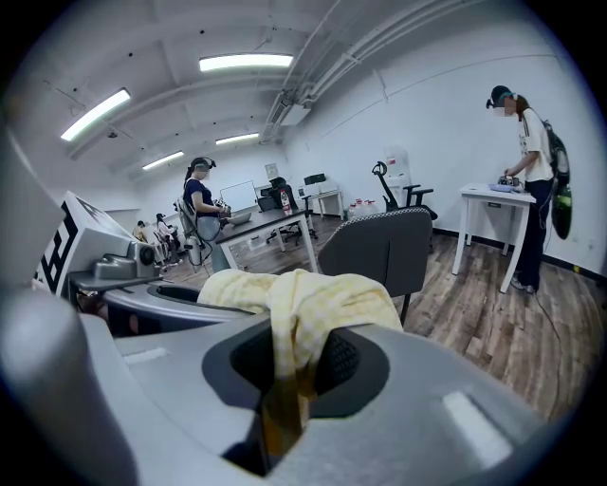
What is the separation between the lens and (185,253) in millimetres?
3779

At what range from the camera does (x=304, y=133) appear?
11.573 ft

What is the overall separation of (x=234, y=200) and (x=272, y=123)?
269.0 cm

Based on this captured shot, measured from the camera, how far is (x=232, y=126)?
3248 millimetres

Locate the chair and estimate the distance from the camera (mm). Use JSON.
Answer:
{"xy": [381, 246], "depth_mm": 388}

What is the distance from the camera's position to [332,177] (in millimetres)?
3291

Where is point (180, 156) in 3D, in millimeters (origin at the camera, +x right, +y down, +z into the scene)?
(-3743, -2589, 3273)

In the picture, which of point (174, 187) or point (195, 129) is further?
point (174, 187)

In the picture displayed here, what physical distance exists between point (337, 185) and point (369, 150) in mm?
1164

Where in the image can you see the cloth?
[306, 308]

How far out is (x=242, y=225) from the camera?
1357 millimetres

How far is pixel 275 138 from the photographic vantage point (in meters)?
4.487

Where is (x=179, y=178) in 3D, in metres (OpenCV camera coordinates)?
(-3.896, -1.946, 3.564)

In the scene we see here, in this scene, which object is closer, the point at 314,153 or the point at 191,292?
the point at 191,292

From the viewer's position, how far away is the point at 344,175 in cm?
291.2

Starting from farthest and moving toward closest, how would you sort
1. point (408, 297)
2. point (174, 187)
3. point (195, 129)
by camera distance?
point (174, 187) → point (195, 129) → point (408, 297)

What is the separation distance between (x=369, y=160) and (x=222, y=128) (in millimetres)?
3957

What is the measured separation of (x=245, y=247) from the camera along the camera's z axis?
3.156 metres

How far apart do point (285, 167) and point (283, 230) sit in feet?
10.402
